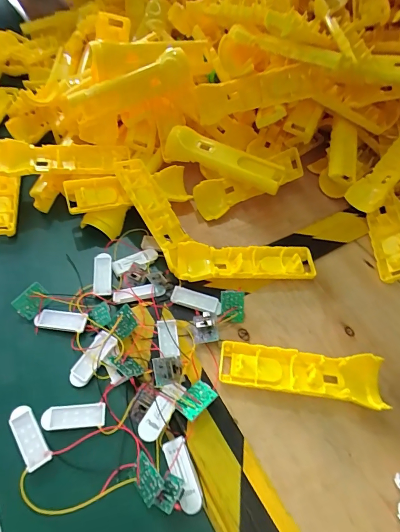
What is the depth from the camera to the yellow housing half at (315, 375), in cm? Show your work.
Edges: (220, 355), (379, 383)
Real size parallel to the image plane: about 16.1 cm
Size in pixels = sqrt((379 - 220)^2 + (383 - 355)^2) = 161 px
Focal length: about 350 px
Depth = focal length * real size / size in pixels = 350 * 16.1 / 161 = 35.0 cm
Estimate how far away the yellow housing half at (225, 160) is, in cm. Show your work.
Edges: (166, 140), (282, 179)
Real size parallel to the image plane: about 16.5 cm
Size in pixels = sqrt((282 - 166)^2 + (179 - 140)^2) = 122 px
Depth = focal length * real size / size in pixels = 350 * 16.5 / 122 = 47.3 cm
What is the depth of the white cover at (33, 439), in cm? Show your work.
Edges: (15, 408), (41, 466)
Real size parallel to the image plane: about 5.8 cm
Size in pixels = sqrt((41 - 15)^2 + (466 - 408)^2) = 64 px
Depth = focal length * real size / size in pixels = 350 * 5.8 / 64 = 31.7 cm
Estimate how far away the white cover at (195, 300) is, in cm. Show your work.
Edges: (171, 293), (221, 309)
Real size parallel to the image plane: about 5.8 cm
Size in pixels = sqrt((221 - 171)^2 + (309 - 293)^2) = 52 px
Depth = focal length * real size / size in pixels = 350 * 5.8 / 52 = 39.0 cm
